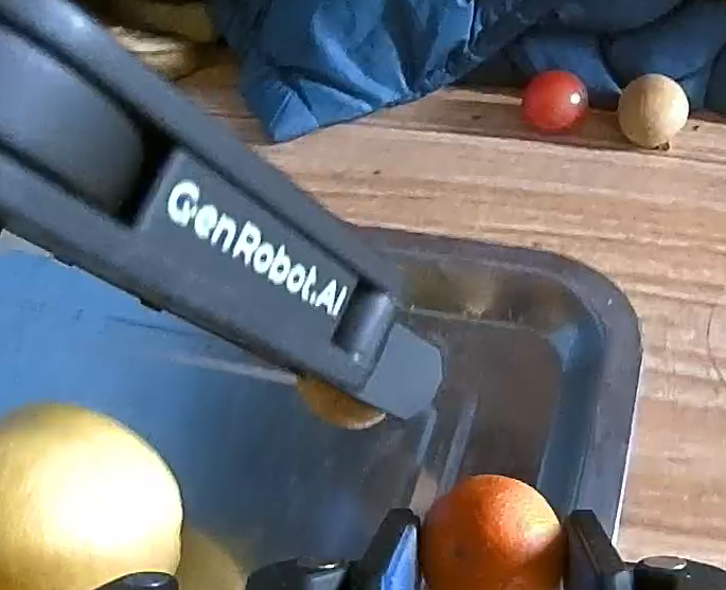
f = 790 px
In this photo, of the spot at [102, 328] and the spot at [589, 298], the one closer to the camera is the spot at [589, 298].
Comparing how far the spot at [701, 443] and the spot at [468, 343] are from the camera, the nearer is the spot at [701, 443].
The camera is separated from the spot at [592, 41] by 12 in.
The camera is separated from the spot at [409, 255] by 9 in.
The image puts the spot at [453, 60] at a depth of 12 in.
